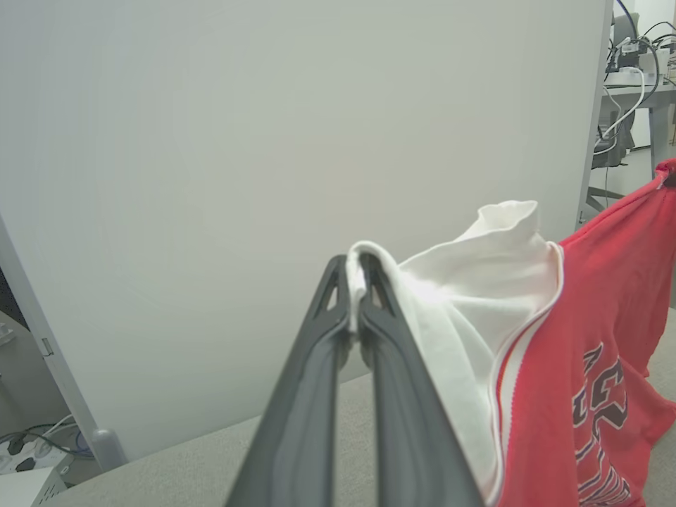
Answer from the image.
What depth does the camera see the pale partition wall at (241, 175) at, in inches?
22.8 inches
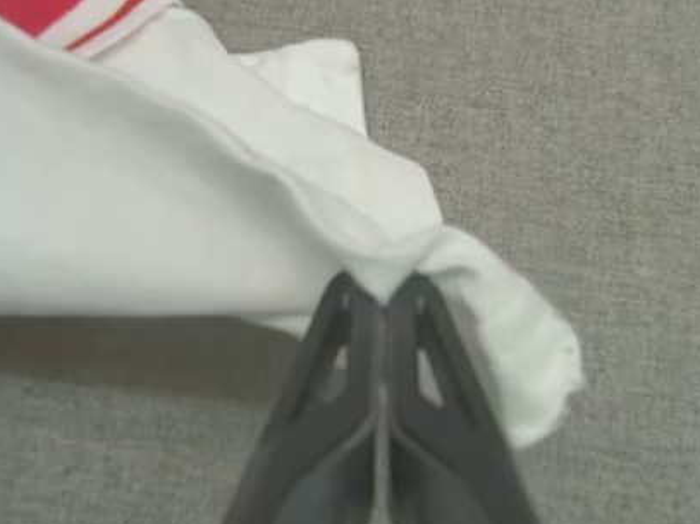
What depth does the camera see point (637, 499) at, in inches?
6.0 inches
